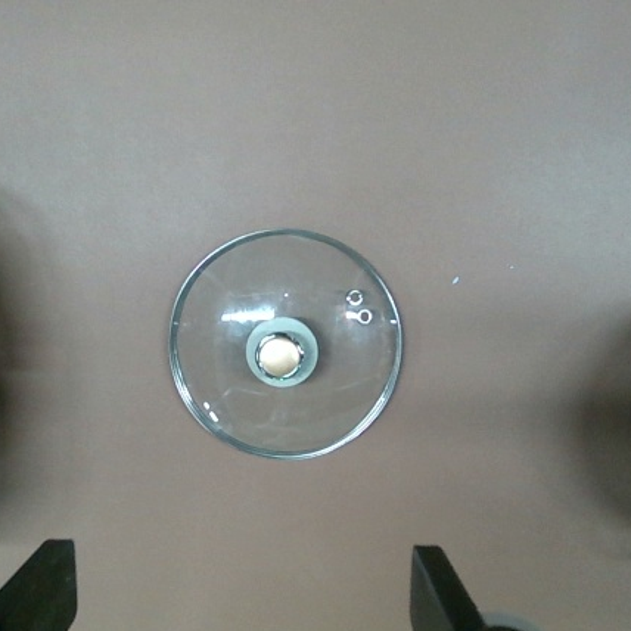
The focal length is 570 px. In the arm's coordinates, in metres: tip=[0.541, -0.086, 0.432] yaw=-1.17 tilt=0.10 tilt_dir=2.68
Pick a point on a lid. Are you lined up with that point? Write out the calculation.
Lid: at (286, 335)
Going straight down, the gripper lands at: (301, 362)
Error right in the image ~ -0.014 m
Error up in the image ~ 0.026 m
Image right, in the arm's axes = (cos(yaw), sin(yaw)) = (cos(-1.17), sin(-1.17)) = (0.390, -0.921)
Image up, in the arm's axes = (-sin(yaw), cos(yaw)) = (0.921, 0.390)
Move = error right * image right + error up * image up = -0.014 * (0.390, -0.921) + 0.026 * (0.921, 0.390) = (0.018, 0.023) m
Goal = tip + move = (0.541, -0.086) + (0.018, 0.023) = (0.559, -0.063) m
Distance to move = sqrt(0.018**2 + 0.023**2) = 0.029 m
Lined up (within 0.02 m)? 0.029 >= 0.02, so no
